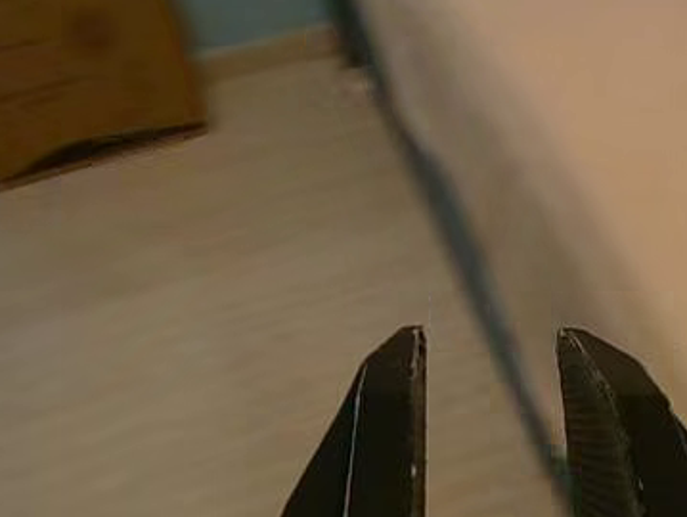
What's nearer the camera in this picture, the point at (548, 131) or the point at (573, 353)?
The point at (573, 353).

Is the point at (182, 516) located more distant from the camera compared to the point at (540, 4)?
Yes.

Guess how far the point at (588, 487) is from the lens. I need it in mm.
88 millimeters.

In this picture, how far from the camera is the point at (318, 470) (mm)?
82 millimeters.

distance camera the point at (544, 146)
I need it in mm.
642 millimeters.

